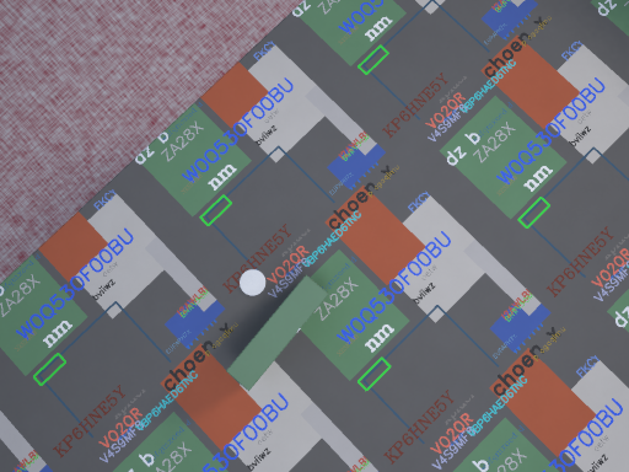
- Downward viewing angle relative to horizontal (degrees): 84°
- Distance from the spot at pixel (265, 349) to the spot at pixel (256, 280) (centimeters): 8 centimetres
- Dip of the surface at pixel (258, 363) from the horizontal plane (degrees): 0°
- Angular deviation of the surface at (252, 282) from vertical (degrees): 90°
